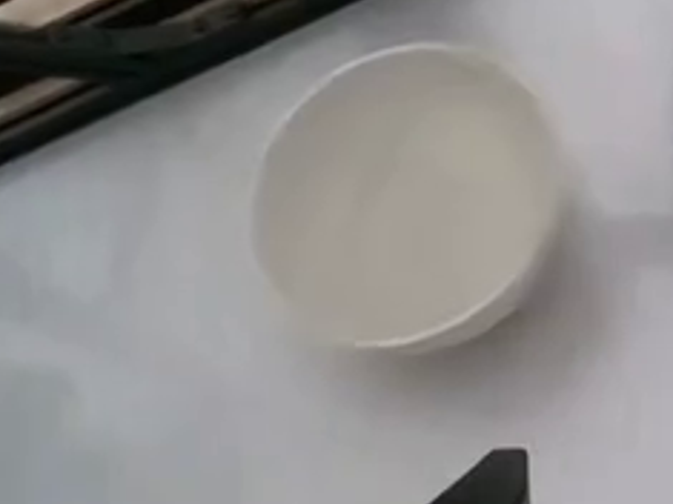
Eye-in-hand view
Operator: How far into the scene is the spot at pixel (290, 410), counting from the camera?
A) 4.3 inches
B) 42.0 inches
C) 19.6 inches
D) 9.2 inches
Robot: C
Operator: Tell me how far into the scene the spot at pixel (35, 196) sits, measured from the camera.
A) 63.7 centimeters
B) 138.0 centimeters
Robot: A
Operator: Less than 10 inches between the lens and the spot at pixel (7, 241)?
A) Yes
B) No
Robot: B
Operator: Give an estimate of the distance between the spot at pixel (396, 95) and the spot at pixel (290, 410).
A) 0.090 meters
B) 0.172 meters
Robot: B
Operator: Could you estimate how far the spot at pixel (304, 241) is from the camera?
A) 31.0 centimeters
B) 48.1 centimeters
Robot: B
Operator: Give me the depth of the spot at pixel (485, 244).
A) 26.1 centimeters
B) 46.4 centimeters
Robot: B
